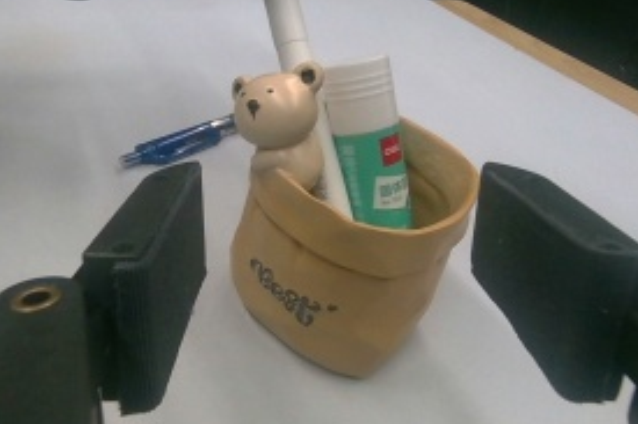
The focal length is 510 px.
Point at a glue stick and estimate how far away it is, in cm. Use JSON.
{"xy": [370, 137], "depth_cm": 17.8}
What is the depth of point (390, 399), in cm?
18.6
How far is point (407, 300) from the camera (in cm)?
16.7
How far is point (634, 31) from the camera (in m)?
1.40
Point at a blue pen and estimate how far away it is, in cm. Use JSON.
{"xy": [177, 140], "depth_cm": 28.9}
